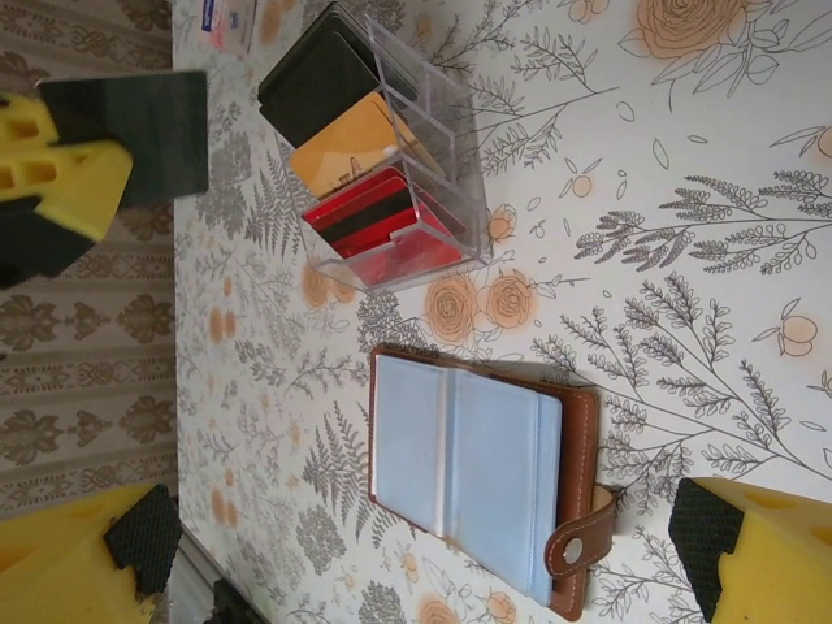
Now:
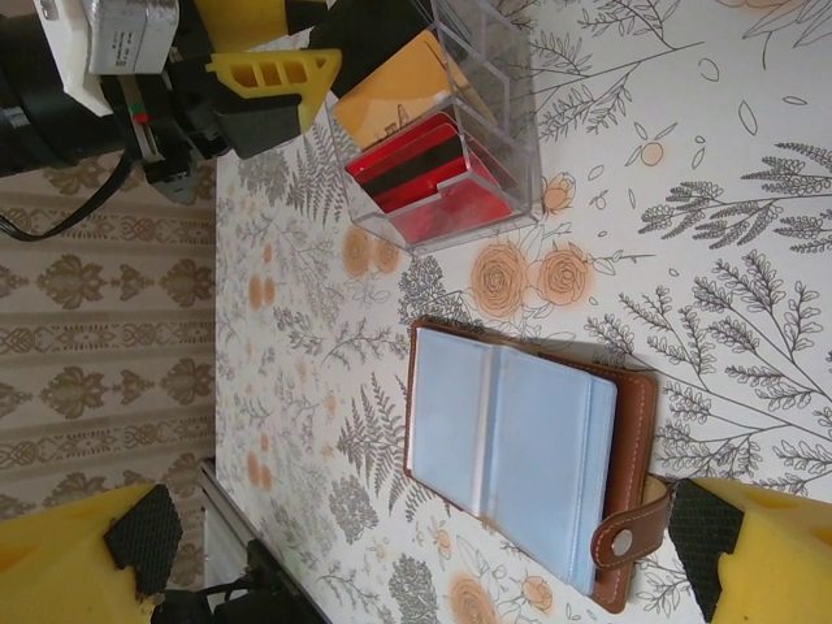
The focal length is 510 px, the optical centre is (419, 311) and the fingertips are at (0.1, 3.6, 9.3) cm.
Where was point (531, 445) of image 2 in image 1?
[487, 463]
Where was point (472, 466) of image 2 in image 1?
[434, 487]
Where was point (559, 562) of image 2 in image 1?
[519, 575]
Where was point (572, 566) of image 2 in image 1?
[531, 578]
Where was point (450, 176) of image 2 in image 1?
[402, 226]
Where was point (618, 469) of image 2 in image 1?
[567, 481]
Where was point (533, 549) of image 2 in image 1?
[495, 564]
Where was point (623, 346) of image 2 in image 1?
[566, 364]
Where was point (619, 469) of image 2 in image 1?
[569, 481]
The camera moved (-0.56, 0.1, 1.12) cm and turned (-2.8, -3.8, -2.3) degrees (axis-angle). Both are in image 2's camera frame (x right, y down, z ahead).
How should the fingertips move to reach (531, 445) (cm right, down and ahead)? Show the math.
In image 1: (487, 463)
Lens distortion: small
With the camera's turn undone = (487, 463) rotated by (2.8, 3.8, 2.3) degrees = (515, 441)
Disparity in x = 515 - 531 = -16 px
Pixels from centre = 515 - 419 = 96 px
Depth = (focal length · move right - pixels from centre · move ahead) / disparity = (510 · (-0.56) - 96 · 1.12) / (-16) = (-285.6 - 107.52) / (-16) = -393.12 / (-16) = 24.6 cm
Right of the camera = (x - centre x) · depth / focal length = (531 - 419) · 24.6 / 510 = 5.4 cm
Down from the camera = (y - centre y) · depth / focal length = (445 - 311) · 24.6 / 510 = 6.5 cm
Offset = (right, down, depth) - fingertips = (5.4, 6.5, 24.6) - (0.1, 3.6, 9.3) = (5.3, 2.9, 15.3) cm
If I closed now, would that point be between the fingertips? no
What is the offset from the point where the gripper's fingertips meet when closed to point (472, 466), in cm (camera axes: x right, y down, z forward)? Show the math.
In image 1: (434, 487)
Lens distortion: small, but the point shifts too little to triangulate reliably
Estimated depth ≈ 27.6 cm
Right of the camera = (x - centre x) · depth / focal length = (472 - 419) · 27.6 / 510 = 2.9 cm
Down from the camera = (y - centre y) · depth / focal length = (466 - 311) · 27.6 / 510 = 8.4 cm
Offset = (right, down, depth) - fingertips = (2.9, 8.4, 27.6) - (0.1, 3.6, 9.3) = (2.8, 4.8, 18.3) cm
If I closed now, would that point be between the fingertips? no
